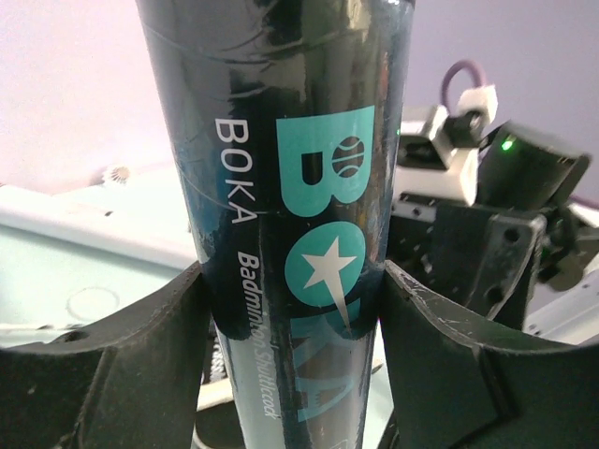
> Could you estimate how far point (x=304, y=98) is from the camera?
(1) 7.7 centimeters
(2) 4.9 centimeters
1
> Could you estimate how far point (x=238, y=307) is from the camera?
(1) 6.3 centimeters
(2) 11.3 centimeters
2
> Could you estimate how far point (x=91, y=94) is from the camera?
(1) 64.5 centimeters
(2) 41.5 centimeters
1
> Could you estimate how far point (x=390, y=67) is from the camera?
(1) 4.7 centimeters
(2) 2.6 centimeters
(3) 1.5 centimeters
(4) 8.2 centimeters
4
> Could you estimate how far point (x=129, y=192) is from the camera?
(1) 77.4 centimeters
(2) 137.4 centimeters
1
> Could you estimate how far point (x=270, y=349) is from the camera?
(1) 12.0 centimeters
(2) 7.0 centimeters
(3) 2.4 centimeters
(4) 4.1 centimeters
1
